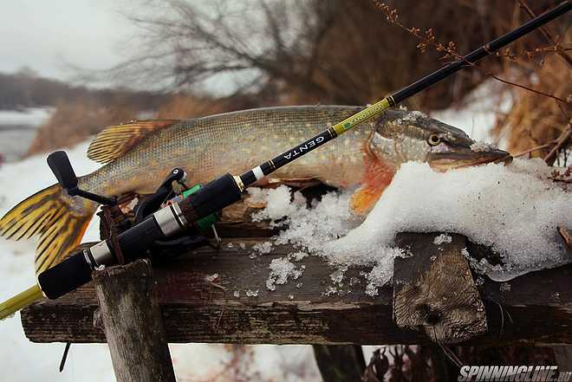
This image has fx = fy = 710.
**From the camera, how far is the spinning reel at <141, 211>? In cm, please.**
approximately 53.2 centimetres

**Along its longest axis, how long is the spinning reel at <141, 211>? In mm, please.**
approximately 140 millimetres

